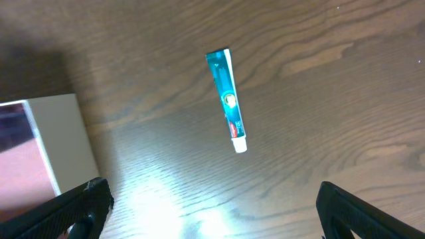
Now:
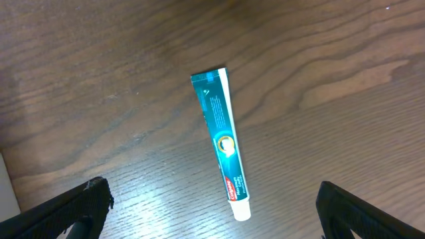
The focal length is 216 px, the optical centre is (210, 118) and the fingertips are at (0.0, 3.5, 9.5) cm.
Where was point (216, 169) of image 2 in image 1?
[223, 119]
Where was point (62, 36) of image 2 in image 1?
[120, 28]
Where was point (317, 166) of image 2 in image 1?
[292, 118]
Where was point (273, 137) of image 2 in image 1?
[261, 97]
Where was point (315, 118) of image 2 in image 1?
[290, 84]
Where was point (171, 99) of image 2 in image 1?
[192, 71]
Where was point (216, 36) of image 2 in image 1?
[222, 27]
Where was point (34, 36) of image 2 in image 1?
[101, 28]
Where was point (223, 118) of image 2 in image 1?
[228, 82]
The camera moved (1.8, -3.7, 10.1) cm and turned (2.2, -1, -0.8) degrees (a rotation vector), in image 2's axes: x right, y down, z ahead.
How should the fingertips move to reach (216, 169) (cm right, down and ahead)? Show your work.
In image 1: (223, 119)
Lens distortion: small
Without the rotation = (223, 119) rotated by (-2.2, 1, 0.8) degrees = (227, 128)
Disparity in y = 128 - 169 = -41 px
Pixels from centre = 128 - 118 = 10 px
Depth = (focal length * move down - pixels from centre * move ahead) / disparity = (216 * (-3.7) - 10 * 10.1) / (-41) = (-799.2 - 101) / (-41) = -900.2 / (-41) = 22.0 cm
Right of the camera = (x - centre x) * depth / focal length = (216 - 210) * 22.0 / 216 = 0.6 cm
Down from the camera = (y - centre y) * depth / focal length = (169 - 118) * 22.0 / 216 = 5.2 cm
Offset = (right, down, depth) - fingertips = (0.6, 5.2, 22.0) - (0.0, 3.5, 9.5) = (0.6, 1.7, 12.5) cm
Between the fingers? no
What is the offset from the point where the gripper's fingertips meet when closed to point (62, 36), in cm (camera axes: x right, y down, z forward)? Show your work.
In image 1: (120, 28)
Lens distortion: small
Without the rotation = (120, 28) rotated by (-2.2, 1, 0.8) degrees = (127, 37)
Disparity in x = 127 - 62 = 65 px
Pixels from centre = 127 - 210 = -83 px
Depth = (focal length * move right - pixels from centre * move ahead) / disparity = (216 * 1.8 - (-83) * 10.1) / 65 = (388.8 - (-838.3)) / 65 = 1227.1 / 65 = 18.9 cm
Right of the camera: about -13.1 cm
Down from the camera: about -7.2 cm
Offset = (right, down, depth) - fingertips = (-13.1, -7.2, 18.9) - (0.0, 3.5, 9.5) = (-13.1, -10.7, 9.4) cm
Between the fingers? no
